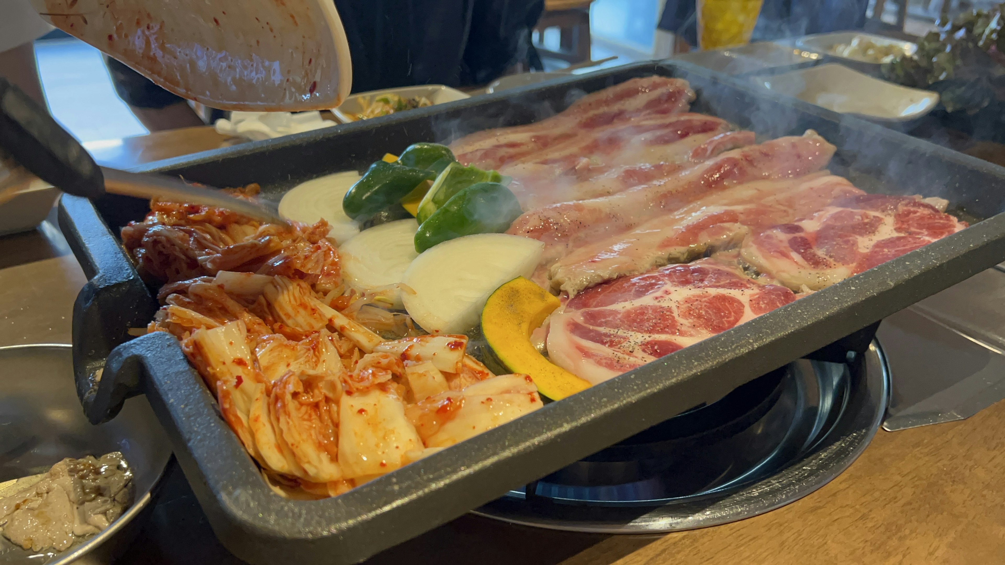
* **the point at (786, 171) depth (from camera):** 0.436 metres.
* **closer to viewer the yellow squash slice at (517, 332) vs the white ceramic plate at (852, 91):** The yellow squash slice.
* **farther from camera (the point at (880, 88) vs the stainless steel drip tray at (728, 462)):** The point at (880, 88).
